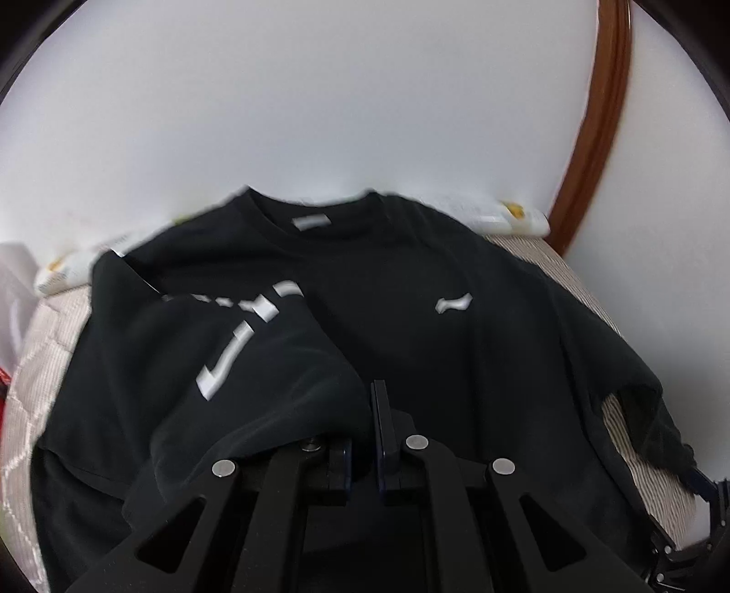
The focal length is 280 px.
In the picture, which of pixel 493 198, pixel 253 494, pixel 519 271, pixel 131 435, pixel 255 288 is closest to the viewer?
pixel 253 494

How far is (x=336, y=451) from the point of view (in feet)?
0.25

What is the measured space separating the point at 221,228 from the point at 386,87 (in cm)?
24.5

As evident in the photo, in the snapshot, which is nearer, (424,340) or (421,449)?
(421,449)

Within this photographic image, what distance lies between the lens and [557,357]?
0.818ft

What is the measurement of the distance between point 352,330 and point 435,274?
12.3cm

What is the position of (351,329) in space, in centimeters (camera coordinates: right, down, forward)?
(-0.8, 1.3, 25.4)

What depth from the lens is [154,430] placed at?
0.16 meters

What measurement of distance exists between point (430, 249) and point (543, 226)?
0.919 ft

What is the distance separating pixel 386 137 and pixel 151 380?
1.164 feet

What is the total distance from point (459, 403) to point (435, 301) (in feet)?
0.36

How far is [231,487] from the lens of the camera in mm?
57

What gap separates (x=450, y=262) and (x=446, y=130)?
7.19 inches

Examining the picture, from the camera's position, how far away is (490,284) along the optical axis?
1.017 feet

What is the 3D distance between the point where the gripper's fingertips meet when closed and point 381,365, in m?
0.11

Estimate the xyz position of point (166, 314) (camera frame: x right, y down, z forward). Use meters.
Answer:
(-0.174, -0.001, 0.210)

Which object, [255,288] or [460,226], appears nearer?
[255,288]

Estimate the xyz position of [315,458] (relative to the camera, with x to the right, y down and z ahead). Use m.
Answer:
(-0.013, 0.041, 0.073)

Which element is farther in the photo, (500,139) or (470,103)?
(500,139)

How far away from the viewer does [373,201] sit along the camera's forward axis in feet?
1.07

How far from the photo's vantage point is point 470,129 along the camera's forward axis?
307 mm

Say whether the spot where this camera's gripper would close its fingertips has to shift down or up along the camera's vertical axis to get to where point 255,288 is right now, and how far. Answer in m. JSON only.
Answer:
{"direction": "up", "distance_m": 0.061}

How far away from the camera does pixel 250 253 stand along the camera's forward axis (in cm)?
27.0

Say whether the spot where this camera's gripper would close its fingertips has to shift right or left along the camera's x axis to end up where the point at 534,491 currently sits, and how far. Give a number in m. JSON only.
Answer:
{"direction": "right", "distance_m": 0.045}

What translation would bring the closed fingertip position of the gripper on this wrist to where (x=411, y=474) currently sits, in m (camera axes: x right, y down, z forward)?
(0.015, 0.011, -0.060)

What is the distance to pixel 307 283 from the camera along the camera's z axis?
27.4cm

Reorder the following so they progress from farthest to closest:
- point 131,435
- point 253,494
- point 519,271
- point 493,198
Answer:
point 493,198 > point 519,271 > point 131,435 > point 253,494
